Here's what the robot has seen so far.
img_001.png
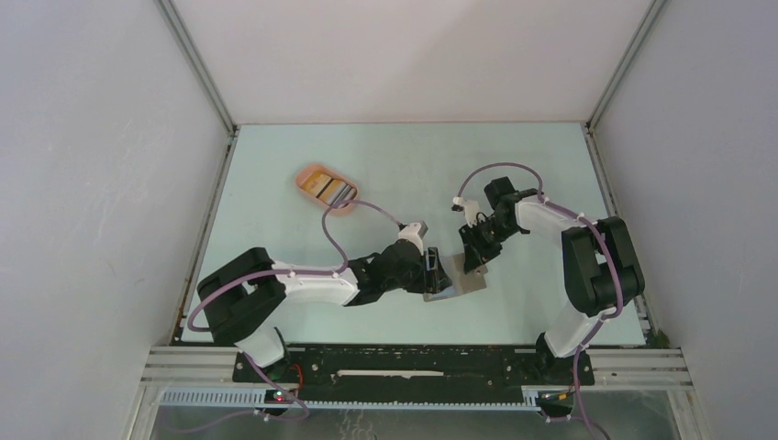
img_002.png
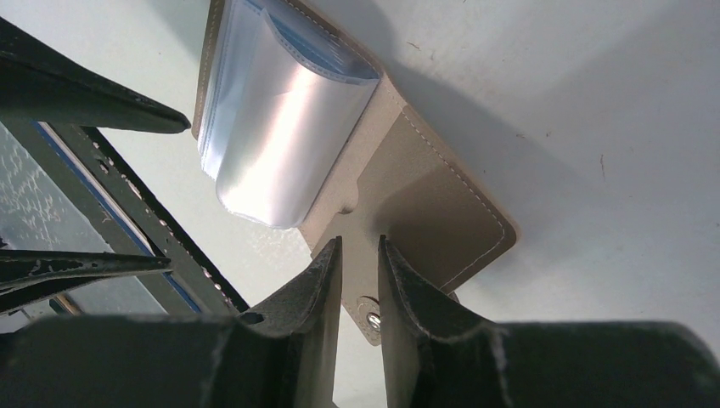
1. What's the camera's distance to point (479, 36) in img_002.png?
4.6 inches.
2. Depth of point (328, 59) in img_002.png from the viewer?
5.3 inches.
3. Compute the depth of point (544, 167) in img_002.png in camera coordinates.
5.0 inches.
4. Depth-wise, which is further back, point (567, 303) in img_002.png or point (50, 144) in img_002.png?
Point (50, 144) in img_002.png.
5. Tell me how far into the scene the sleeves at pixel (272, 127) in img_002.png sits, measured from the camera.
5.8 inches.
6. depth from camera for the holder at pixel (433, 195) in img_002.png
5.2 inches.
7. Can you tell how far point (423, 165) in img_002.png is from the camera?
5.2 inches.
